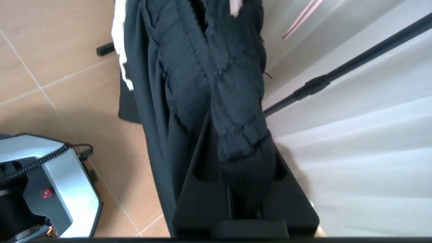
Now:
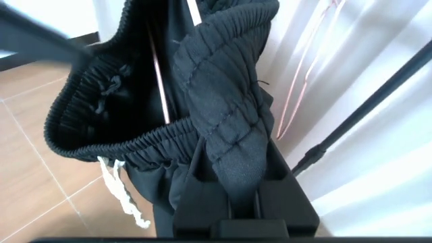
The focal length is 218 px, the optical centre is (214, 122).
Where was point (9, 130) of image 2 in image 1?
out of view
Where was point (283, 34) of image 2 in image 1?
out of view
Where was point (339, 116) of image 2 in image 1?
[352, 51]
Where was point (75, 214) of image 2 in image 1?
[49, 106]
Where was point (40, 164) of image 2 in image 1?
[5, 44]
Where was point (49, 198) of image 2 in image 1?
[19, 84]
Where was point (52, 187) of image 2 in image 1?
[22, 73]
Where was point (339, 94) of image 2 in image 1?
[363, 24]
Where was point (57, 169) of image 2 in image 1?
[27, 54]
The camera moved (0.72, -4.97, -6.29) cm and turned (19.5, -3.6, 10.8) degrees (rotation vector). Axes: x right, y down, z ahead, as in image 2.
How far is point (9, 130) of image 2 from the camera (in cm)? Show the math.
In image 1: out of view, so can't triangulate
Estimated depth ≈ 120.7 cm
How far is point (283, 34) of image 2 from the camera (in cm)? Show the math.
In image 1: out of view, so can't triangulate
Estimated depth ≈ 75.8 cm
